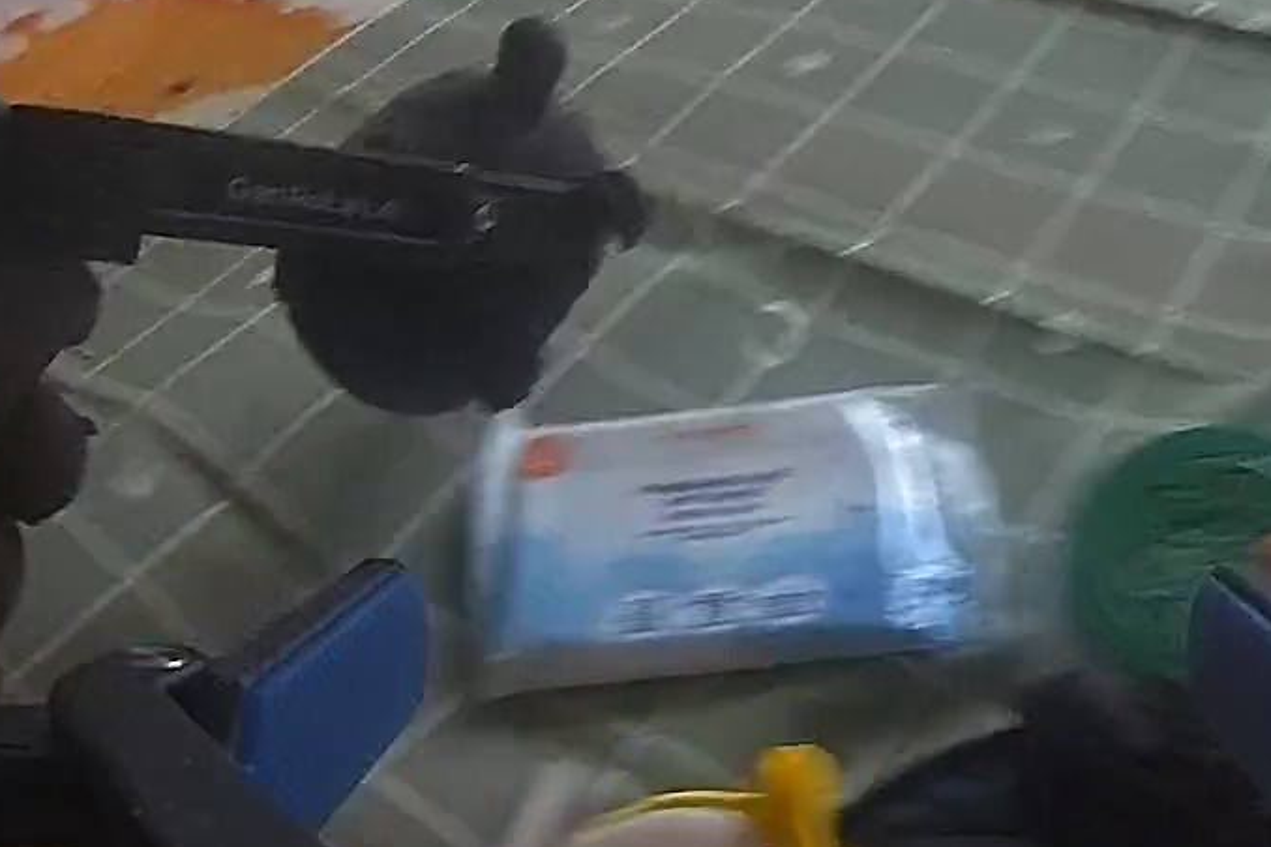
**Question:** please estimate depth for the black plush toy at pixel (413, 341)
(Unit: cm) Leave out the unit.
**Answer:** 29.8

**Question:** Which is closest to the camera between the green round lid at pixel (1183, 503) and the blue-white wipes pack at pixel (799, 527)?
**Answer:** green round lid

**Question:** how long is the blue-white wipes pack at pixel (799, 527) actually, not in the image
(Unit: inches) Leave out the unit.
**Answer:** 5.5

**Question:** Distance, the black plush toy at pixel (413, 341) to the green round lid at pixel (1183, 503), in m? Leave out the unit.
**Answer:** 0.167

